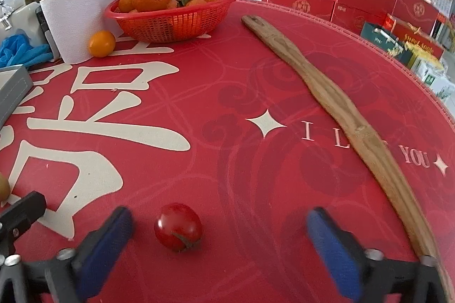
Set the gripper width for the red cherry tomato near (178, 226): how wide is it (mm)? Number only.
23
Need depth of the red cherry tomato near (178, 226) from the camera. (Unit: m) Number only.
0.096
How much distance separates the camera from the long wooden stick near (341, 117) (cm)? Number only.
15.2
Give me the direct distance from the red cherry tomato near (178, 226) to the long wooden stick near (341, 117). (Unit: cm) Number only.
14.2
